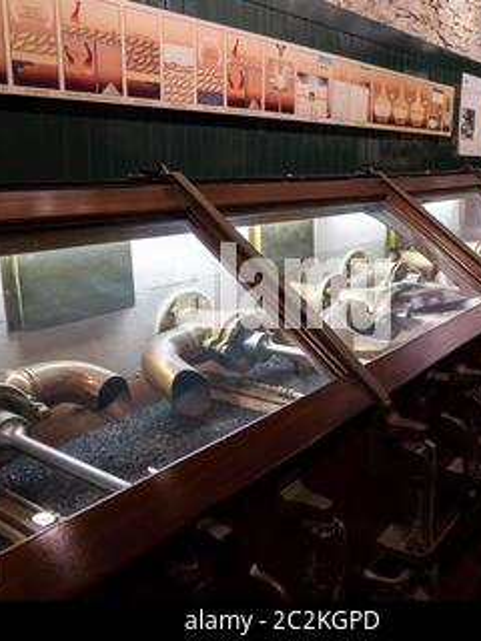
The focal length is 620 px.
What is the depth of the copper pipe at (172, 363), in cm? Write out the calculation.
Edges: (188, 322), (188, 416)
Real span ≈ 23.7 cm
Apparent span = 416 - 322 = 94 px
Depth = focal length × real span / apparent span = 620 × 23.7 / 94 = 156.3 cm
